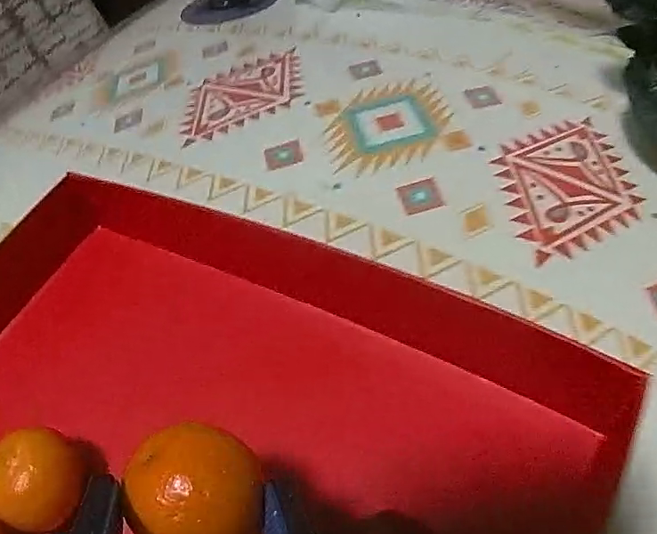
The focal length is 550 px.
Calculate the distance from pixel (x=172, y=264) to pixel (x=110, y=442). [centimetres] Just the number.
7.9
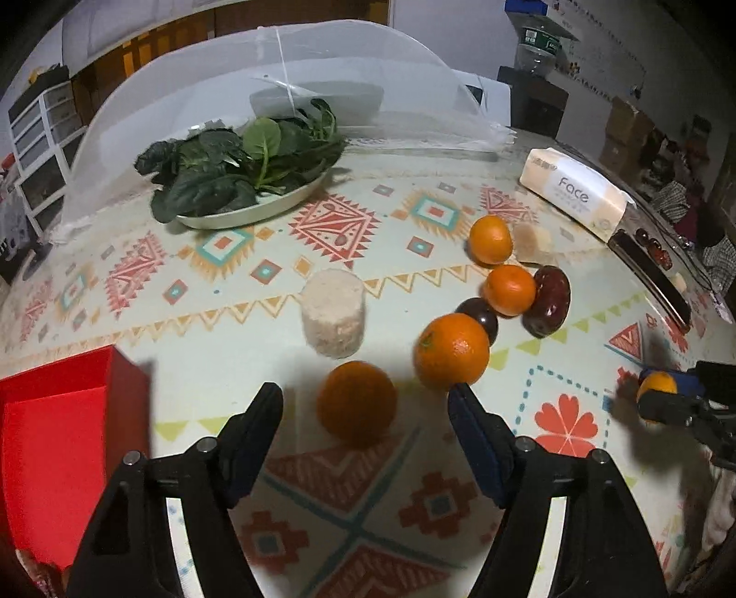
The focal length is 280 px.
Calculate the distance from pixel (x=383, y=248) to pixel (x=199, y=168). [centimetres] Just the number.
15.9
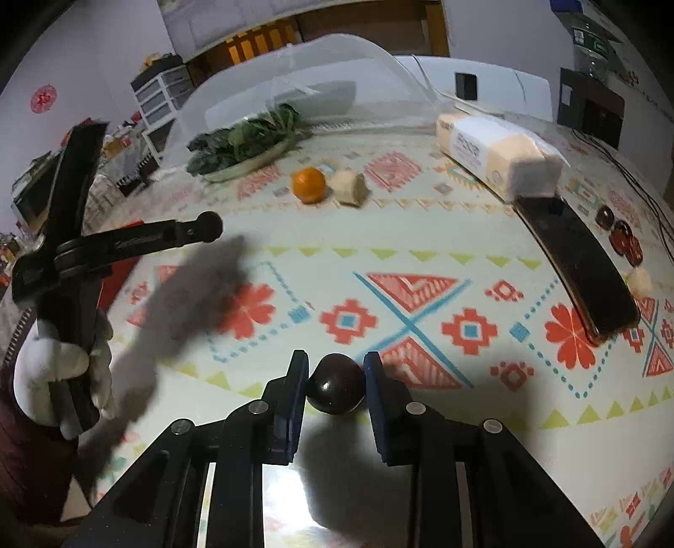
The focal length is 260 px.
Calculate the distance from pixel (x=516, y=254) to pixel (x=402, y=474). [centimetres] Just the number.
17.8
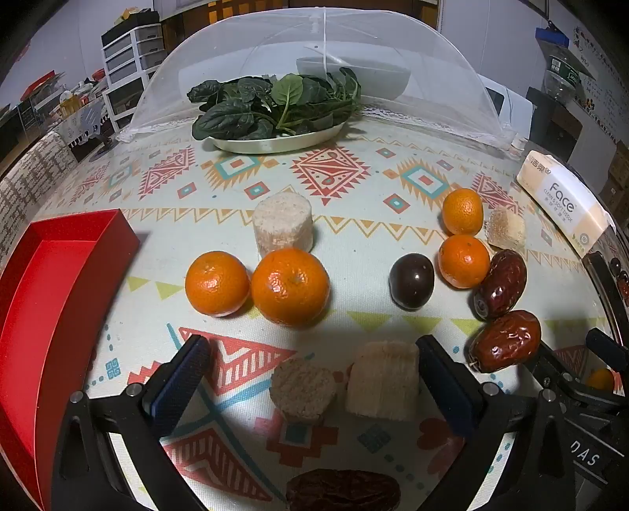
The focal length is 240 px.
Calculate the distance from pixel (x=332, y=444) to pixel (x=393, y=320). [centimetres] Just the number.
7.0
